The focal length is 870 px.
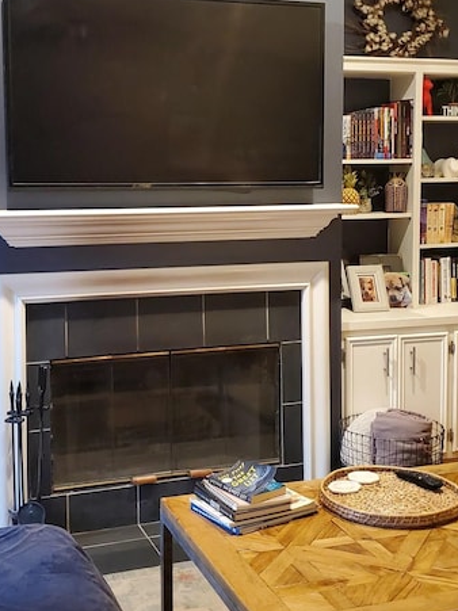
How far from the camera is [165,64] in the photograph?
350 cm

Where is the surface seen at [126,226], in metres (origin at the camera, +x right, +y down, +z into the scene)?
(-0.42, -0.32, 3.49)

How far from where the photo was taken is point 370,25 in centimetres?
449

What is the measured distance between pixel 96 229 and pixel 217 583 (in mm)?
1636

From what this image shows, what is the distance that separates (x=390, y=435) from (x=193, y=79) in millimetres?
1682

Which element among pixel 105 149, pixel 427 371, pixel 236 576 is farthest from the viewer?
pixel 427 371

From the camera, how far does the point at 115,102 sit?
136 inches

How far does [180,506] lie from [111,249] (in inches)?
48.4

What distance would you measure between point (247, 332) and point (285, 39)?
128 centimetres

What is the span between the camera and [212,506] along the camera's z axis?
8.61 ft

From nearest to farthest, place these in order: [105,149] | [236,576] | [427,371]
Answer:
[236,576] → [105,149] → [427,371]

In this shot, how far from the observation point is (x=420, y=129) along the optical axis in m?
4.55

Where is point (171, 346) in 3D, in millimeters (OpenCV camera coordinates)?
(-250, 174, 3751)

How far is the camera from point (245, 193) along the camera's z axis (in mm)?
3764

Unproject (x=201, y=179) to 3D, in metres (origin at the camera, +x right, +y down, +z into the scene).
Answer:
(-0.12, -0.53, 3.61)

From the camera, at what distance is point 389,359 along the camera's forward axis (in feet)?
14.0

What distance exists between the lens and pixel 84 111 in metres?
3.40

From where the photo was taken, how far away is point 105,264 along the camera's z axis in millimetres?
3555

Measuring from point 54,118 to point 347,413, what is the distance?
6.35 ft

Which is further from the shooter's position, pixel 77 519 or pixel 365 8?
pixel 365 8

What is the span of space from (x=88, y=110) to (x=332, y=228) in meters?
1.24

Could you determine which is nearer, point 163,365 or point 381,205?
point 163,365
